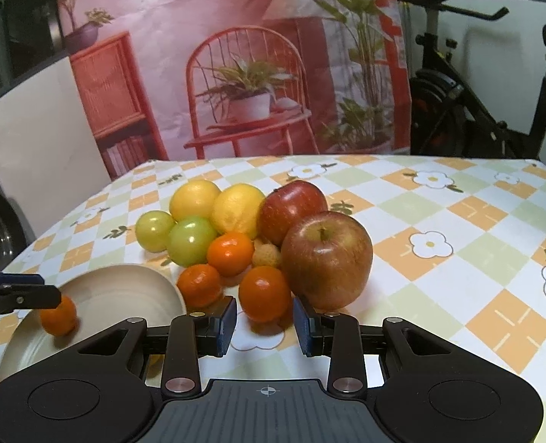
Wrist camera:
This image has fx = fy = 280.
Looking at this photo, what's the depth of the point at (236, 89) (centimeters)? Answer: 85.8 centimeters
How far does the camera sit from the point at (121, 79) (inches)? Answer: 27.7 inches
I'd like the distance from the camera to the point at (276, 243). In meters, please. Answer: 0.227 meters
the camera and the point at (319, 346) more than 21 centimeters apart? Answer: no
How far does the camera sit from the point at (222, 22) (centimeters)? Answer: 73.3 centimeters
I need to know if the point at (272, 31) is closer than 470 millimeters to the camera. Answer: no
